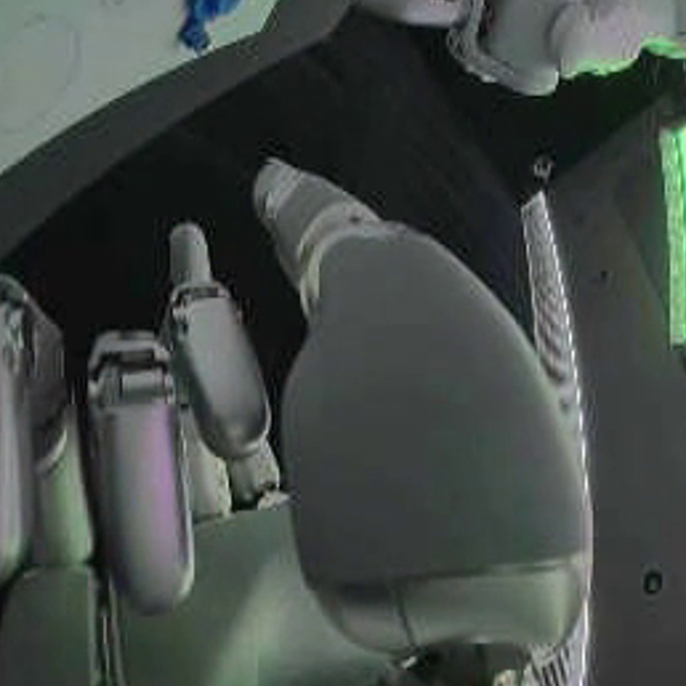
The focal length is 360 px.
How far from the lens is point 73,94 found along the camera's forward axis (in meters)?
0.160

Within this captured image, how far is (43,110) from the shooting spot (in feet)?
0.475

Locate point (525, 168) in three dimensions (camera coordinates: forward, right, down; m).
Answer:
(2.482, 1.447, -1.037)

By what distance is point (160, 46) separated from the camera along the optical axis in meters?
0.211

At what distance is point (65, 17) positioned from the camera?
0.113 metres

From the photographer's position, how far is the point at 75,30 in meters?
0.127

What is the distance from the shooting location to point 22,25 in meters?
0.093

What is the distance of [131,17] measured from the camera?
159 millimetres

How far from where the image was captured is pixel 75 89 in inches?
6.27

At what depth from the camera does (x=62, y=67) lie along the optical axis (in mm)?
136
